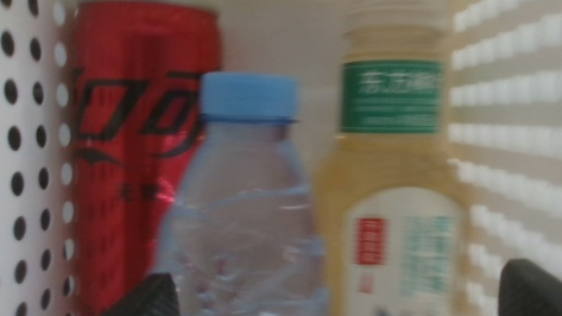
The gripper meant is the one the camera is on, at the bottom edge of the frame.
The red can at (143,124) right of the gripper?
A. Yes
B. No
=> B.
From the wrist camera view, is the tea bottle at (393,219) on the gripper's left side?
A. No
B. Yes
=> A.
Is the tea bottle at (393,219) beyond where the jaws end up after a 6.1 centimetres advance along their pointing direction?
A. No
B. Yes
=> B.
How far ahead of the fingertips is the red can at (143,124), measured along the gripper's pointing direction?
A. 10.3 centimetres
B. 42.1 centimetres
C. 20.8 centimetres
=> A.
